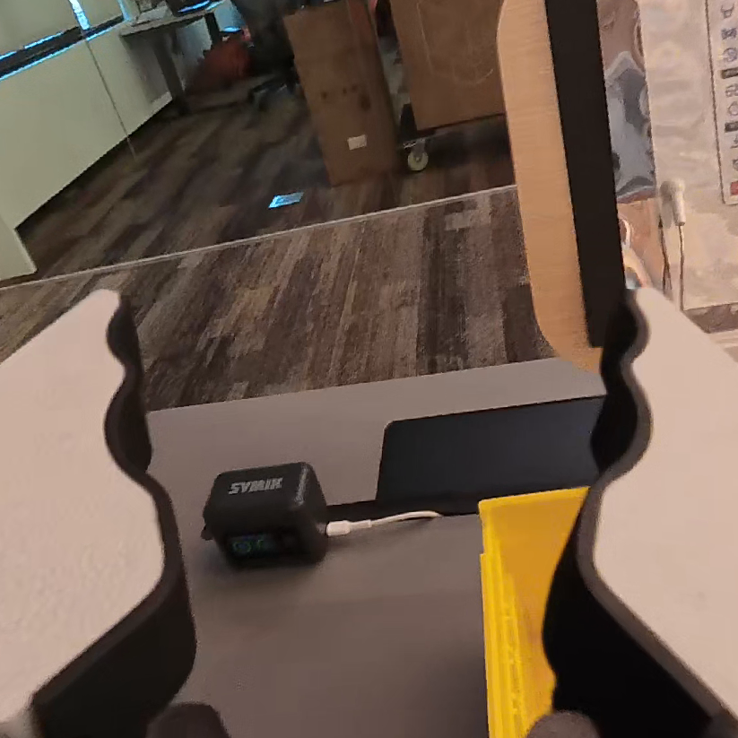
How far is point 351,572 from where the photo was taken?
19.75 inches

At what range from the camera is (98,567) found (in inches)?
2.93

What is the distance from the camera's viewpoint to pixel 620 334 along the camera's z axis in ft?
0.389

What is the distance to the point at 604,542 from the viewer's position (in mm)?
77

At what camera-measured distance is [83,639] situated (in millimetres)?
68

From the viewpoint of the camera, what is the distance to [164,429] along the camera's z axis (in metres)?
0.701

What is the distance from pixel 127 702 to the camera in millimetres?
71

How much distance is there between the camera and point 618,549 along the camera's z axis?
0.076m

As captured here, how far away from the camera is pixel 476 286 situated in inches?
89.01
